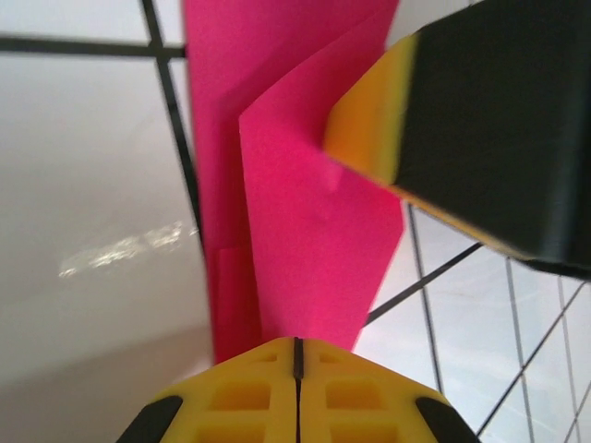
Say whether the point at (470, 402) sits closer to the lens than the point at (104, 312) does. No
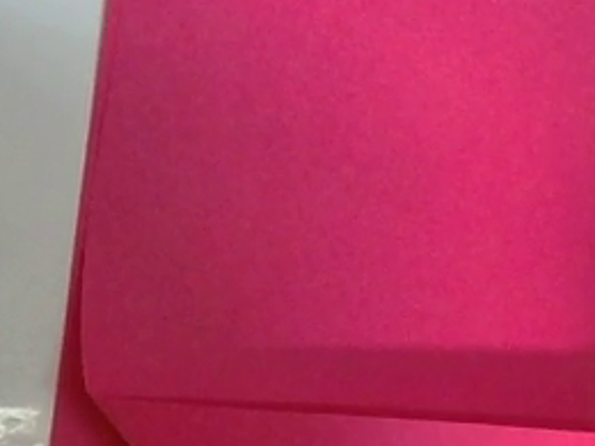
Say whether the point at (591, 81) sits closer to the lens than the point at (294, 250) does. No
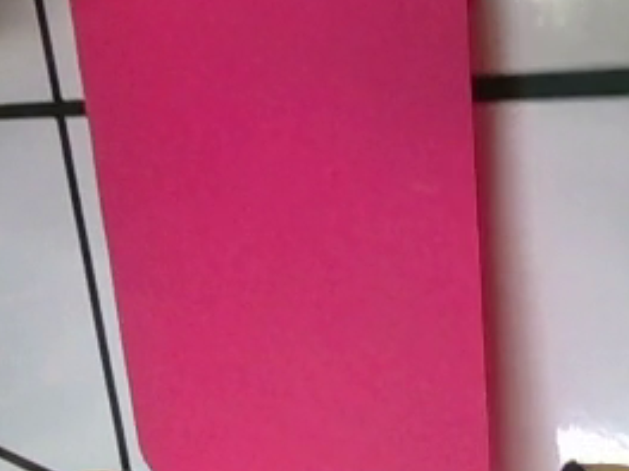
Say whether the point at (565, 151) sits closer to the lens than the point at (258, 60) does. Yes
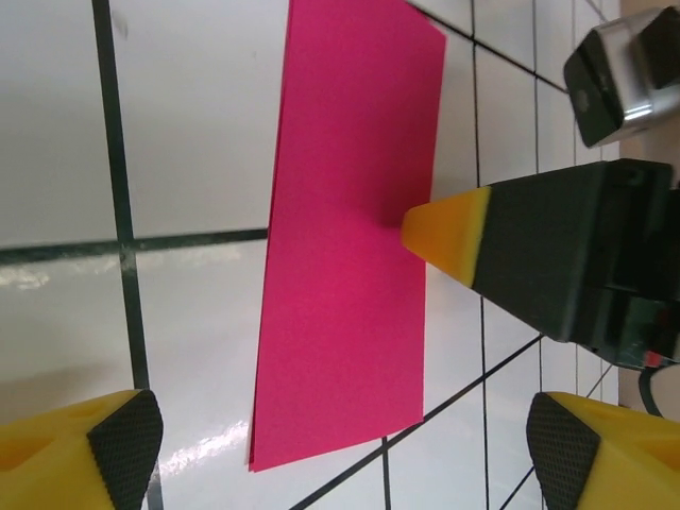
Say whether the point at (613, 407) sits closer to the lens than the point at (105, 24) does. Yes
